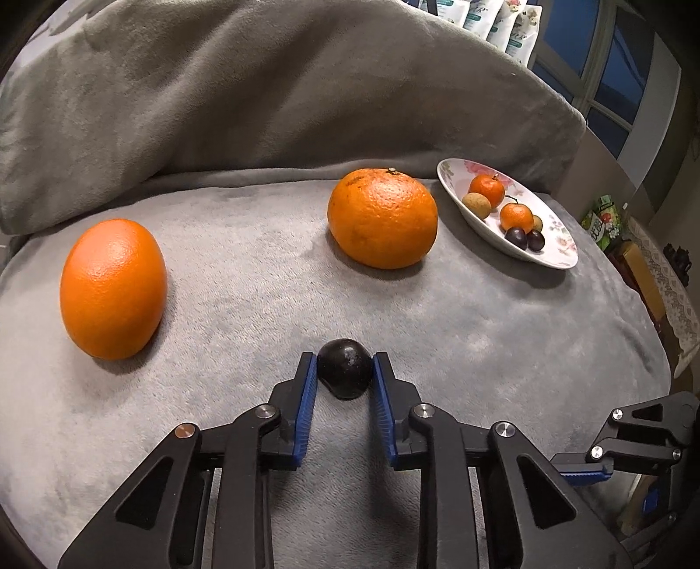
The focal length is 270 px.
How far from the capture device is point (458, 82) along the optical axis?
7.71 inches

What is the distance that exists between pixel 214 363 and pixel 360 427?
7.5cm

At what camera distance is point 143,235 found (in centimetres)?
10.6

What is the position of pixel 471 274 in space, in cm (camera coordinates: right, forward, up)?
(9.6, 18.8, 1.3)

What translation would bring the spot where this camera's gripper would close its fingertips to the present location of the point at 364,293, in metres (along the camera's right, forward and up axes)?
(0.012, 0.028, 0.033)

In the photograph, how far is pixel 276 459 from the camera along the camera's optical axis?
0.06 meters

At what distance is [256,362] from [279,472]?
0.05 meters

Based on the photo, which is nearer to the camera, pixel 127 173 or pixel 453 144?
pixel 127 173

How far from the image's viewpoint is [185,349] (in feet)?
0.38

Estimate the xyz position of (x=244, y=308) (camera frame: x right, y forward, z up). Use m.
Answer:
(-0.054, 0.138, -0.009)

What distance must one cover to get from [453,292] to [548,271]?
141mm

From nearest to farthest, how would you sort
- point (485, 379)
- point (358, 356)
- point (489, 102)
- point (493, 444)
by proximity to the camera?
1. point (493, 444)
2. point (358, 356)
3. point (485, 379)
4. point (489, 102)

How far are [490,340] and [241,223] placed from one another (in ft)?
0.61

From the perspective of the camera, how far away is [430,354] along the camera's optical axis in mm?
139

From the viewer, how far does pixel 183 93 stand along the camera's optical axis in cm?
12.9

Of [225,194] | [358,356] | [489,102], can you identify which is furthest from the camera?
[489,102]

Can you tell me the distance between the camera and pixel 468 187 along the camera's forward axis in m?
0.26

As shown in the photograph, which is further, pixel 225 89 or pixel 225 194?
pixel 225 194

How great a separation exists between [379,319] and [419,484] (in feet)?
0.30

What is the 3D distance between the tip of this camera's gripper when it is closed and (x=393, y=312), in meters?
0.04

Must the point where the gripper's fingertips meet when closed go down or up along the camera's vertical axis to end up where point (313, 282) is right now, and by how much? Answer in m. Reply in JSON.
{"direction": "up", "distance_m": 0.040}

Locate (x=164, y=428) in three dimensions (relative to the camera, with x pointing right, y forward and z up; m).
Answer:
(-0.082, 0.090, -0.062)

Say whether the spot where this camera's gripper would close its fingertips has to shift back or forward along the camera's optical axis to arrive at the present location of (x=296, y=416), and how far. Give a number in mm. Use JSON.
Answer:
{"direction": "back", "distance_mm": 54}

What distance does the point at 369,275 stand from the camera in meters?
0.17

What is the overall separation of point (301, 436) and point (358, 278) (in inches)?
4.22

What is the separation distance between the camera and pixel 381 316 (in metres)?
0.15

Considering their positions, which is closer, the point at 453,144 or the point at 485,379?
the point at 485,379
